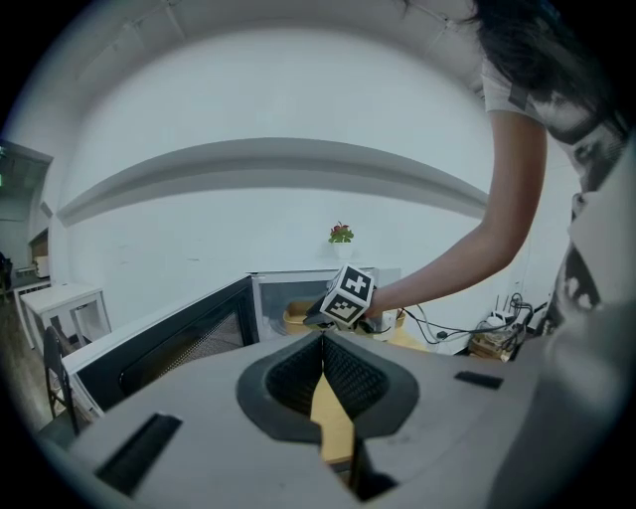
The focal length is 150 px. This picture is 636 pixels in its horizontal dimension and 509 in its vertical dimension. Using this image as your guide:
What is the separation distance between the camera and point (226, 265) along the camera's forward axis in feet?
2.168

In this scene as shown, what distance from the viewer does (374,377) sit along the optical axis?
53 millimetres

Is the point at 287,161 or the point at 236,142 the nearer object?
the point at 236,142

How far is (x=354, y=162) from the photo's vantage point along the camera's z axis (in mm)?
707

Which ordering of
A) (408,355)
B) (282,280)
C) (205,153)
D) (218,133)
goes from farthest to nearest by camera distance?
(205,153)
(218,133)
(282,280)
(408,355)

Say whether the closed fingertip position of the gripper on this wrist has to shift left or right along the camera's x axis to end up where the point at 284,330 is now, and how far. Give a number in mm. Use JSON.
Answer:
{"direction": "left", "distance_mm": 118}

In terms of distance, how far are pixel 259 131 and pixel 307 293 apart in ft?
2.417

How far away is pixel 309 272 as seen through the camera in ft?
1.279

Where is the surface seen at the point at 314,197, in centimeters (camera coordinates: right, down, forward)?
(-2.4, -28.2, 71.1)

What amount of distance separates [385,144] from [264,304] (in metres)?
0.910

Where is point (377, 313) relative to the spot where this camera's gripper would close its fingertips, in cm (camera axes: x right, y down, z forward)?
(10.5, 6.3, 16.2)

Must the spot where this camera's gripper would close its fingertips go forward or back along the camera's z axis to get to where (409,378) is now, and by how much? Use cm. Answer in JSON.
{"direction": "back", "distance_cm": 6.8}

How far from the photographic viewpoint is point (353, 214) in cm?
74.9

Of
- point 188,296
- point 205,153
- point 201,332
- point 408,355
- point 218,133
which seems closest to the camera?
point 408,355

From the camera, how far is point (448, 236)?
87.4cm

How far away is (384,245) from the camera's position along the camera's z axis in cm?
78.8

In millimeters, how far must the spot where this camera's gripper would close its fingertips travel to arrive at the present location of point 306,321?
263

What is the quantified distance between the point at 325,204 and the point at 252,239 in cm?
39.1

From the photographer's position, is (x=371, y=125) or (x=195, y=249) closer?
(x=371, y=125)

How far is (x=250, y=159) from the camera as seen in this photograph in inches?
25.57

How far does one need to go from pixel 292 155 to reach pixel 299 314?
72.1 centimetres

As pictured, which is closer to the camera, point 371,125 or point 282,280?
point 282,280

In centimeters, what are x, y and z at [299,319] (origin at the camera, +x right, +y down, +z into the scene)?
(-7.3, 24.0, 52.3)

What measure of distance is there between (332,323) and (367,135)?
0.768 metres

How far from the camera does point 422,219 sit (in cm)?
82.9

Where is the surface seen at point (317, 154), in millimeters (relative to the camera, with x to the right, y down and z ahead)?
(-10, -484, 646)

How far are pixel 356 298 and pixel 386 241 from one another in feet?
2.135
